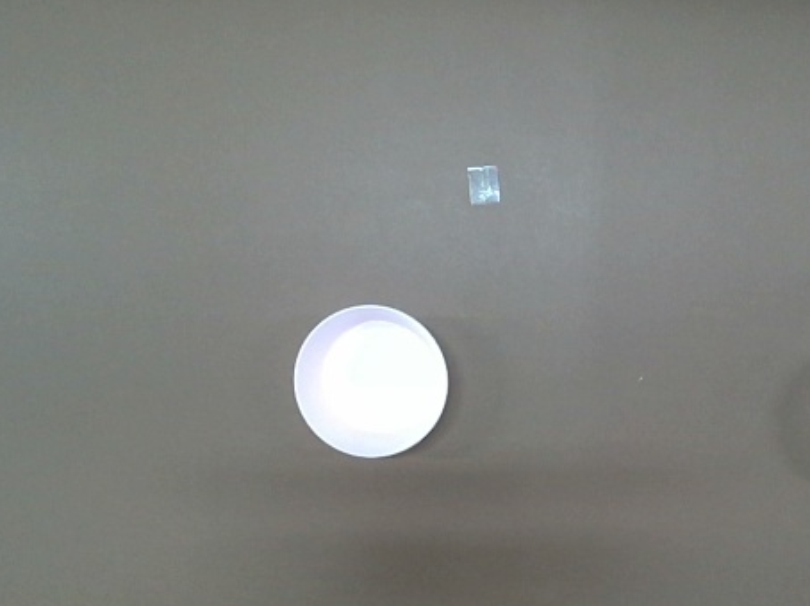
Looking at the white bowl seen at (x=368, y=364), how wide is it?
Maybe 4.7 inches.
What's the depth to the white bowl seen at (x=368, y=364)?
The camera is 22.0 inches from the white bowl seen at (x=368, y=364).
